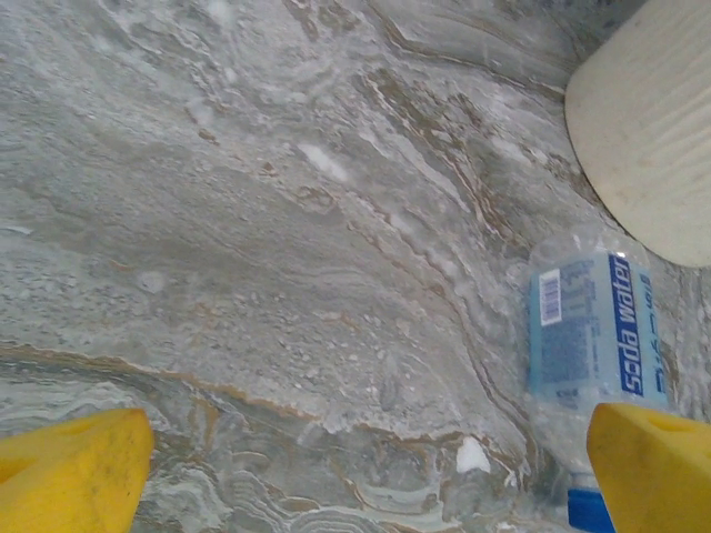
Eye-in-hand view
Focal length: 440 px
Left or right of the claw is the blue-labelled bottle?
Right, I think.
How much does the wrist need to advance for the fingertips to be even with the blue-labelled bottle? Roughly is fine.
Looks like 11cm.
